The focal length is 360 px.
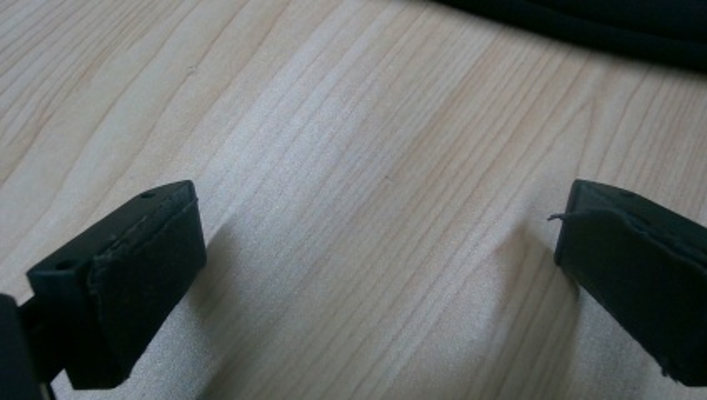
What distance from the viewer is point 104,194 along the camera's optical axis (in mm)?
102

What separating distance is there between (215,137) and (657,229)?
0.108 m

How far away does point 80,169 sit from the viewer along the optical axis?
10.5 cm

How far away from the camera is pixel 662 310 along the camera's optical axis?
6.1 cm

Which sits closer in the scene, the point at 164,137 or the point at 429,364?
the point at 429,364

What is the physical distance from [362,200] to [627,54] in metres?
0.108

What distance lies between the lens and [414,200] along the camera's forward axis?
102 mm

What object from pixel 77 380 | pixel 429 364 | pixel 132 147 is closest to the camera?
pixel 77 380

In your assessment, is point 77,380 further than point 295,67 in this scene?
No

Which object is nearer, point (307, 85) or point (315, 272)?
point (315, 272)

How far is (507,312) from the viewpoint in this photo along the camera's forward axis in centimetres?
9.1

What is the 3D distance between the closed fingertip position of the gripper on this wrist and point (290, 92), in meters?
0.048

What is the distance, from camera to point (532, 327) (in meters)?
0.090

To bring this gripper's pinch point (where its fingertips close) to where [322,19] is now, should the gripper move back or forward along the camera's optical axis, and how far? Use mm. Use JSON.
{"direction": "forward", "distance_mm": 18}

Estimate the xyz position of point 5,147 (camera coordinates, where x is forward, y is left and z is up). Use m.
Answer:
(0.108, 0.104, 0.016)

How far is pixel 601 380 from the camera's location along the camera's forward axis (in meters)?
0.086

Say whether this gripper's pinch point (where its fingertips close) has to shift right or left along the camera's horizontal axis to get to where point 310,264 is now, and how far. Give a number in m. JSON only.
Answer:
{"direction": "left", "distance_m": 0.021}

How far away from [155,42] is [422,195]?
106 mm

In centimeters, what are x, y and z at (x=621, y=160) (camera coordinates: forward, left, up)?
(10.7, -8.0, 1.2)

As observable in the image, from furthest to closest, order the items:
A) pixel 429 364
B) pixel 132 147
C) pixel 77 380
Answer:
pixel 132 147 → pixel 429 364 → pixel 77 380

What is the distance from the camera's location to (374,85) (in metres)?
0.118

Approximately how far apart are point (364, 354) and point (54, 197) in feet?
0.317

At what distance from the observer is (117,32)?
0.127m

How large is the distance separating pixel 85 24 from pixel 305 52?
0.081 m

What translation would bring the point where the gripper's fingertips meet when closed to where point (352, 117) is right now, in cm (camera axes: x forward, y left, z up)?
(0.1, 1.0, 2.8)

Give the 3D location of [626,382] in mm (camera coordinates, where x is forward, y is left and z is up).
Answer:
(85, -65, -43)
